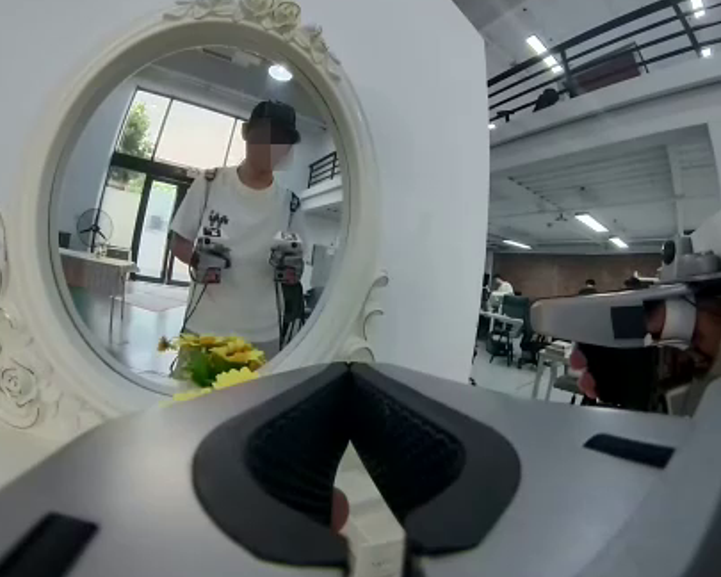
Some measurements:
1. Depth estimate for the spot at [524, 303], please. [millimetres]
Close to 4777 millimetres.
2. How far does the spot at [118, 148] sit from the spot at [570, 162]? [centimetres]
That's roughly 328.0 centimetres.
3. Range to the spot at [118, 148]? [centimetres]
Around 25.1 centimetres.
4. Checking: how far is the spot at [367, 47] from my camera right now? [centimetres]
41.4 centimetres.
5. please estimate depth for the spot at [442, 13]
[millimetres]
Close to 534 millimetres.
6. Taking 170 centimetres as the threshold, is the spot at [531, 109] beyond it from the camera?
yes
